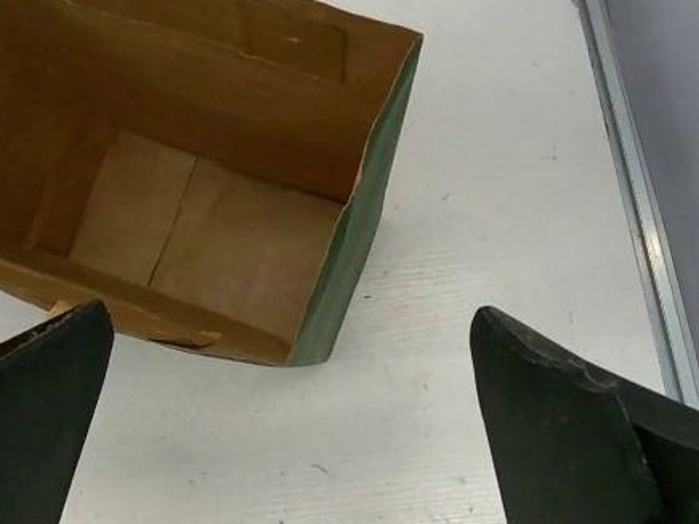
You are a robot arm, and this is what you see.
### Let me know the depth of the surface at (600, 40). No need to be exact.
486 mm

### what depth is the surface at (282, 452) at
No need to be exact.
434 mm

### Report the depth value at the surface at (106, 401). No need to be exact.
439 mm

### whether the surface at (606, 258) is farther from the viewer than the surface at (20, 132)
Yep

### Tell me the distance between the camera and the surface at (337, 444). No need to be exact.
435 mm

